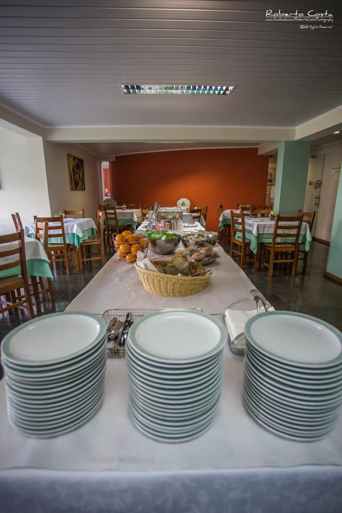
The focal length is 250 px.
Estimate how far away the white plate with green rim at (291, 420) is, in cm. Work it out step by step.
Edge pixels: (242, 402), (337, 418)
Real size parallel to the image plane ≈ 18.1 cm
Size in pixels = √((337 − 242)² + (418 − 402)²) = 96 px
Distance = focal length × real size / size in pixels = 250 × 18.1 / 96 = 47.1 cm
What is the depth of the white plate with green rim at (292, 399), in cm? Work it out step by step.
Edge pixels: (242, 397), (341, 404)
Real size parallel to the image plane ≈ 18.1 cm
Size in pixels = √((341 − 242)² + (404 − 397)²) = 99 px
Distance = focal length × real size / size in pixels = 250 × 18.1 / 99 = 45.7 cm
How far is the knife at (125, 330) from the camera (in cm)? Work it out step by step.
Edge pixels: (131, 312), (120, 347)
Real size parallel to the image plane ≈ 11.2 cm
Size in pixels = √((131 − 120)² + (347 − 312)²) = 37 px
Distance = focal length × real size / size in pixels = 250 × 11.2 / 37 = 75.7 cm
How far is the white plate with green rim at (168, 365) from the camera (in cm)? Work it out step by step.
Edge pixels: (126, 358), (222, 363)
Real size parallel to the image plane ≈ 16.9 cm
Size in pixels = √((222 − 126)² + (363 − 358)²) = 96 px
Distance = focal length × real size / size in pixels = 250 × 16.9 / 96 = 44.0 cm
